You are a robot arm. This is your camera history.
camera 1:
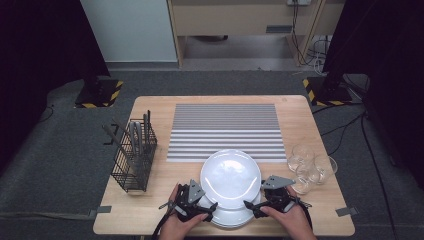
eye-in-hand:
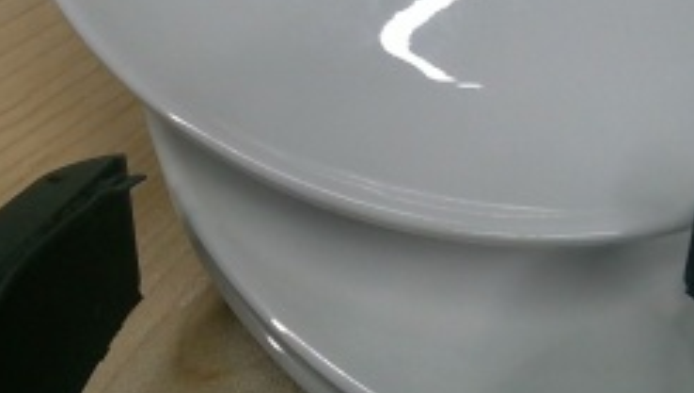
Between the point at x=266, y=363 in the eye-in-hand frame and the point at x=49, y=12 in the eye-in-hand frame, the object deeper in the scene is the point at x=49, y=12 in the eye-in-hand frame.
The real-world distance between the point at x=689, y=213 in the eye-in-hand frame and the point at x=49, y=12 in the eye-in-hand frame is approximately 5.9in.
